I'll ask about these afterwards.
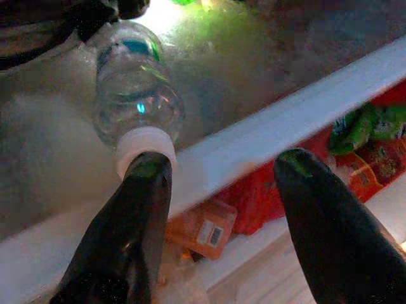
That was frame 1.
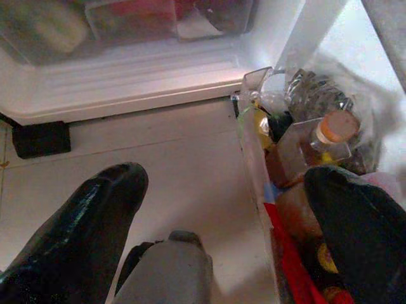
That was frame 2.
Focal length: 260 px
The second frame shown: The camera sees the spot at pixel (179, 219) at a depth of 21.8 inches.
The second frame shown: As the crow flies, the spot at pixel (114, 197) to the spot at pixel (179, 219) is 19.7 inches.
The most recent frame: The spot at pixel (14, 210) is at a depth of 22.0 inches.
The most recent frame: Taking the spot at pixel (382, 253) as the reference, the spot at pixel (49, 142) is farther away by 20.4 inches.
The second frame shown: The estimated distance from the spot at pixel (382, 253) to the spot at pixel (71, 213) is 3.1 inches.
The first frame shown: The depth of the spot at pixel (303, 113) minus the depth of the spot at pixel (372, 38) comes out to -2.6 inches.
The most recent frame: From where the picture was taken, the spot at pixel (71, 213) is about 2.5 inches away.
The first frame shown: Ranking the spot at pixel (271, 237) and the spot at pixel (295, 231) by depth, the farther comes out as the spot at pixel (271, 237).
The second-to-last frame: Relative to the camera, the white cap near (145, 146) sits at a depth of 4.3 inches.
